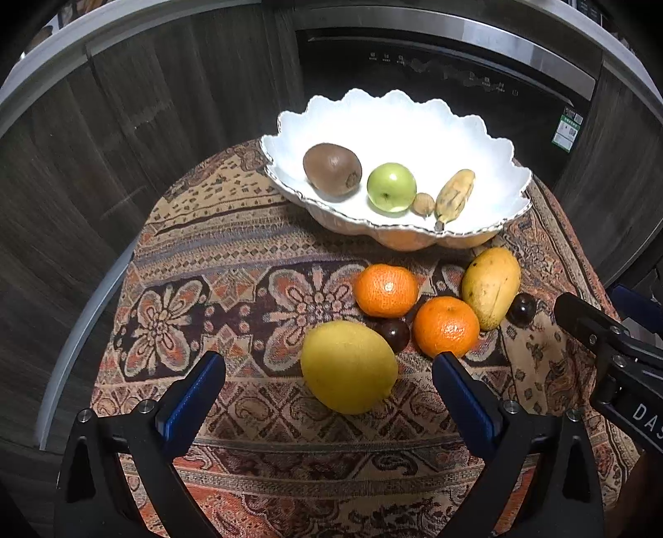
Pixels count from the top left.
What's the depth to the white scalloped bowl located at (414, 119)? approx. 11.5 inches
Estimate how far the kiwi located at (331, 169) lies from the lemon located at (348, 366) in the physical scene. approx. 6.9 inches
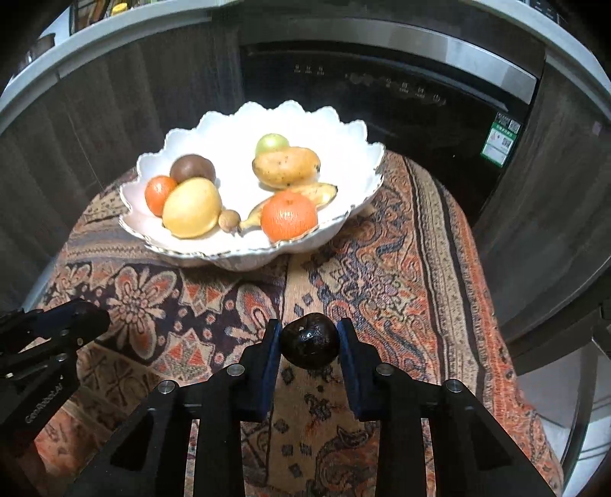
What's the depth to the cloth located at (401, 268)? approx. 8.2 inches
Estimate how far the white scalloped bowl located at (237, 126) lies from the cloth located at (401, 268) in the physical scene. approx. 11.5 inches
